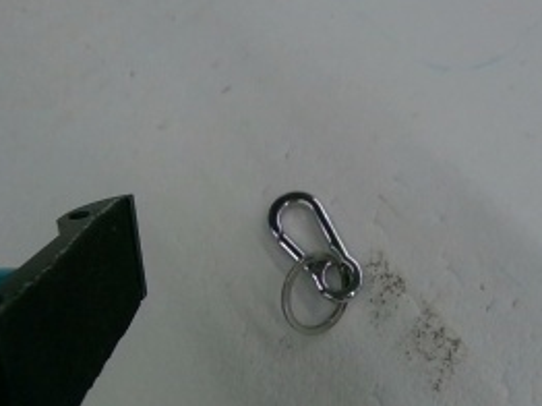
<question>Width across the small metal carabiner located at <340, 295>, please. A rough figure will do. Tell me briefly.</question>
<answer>roughly 20 millimetres</answer>
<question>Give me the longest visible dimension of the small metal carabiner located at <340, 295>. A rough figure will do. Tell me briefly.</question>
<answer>About 48 millimetres, I think.</answer>
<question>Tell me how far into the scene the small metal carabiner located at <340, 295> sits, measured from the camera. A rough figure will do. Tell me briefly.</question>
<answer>Around 170 millimetres.</answer>
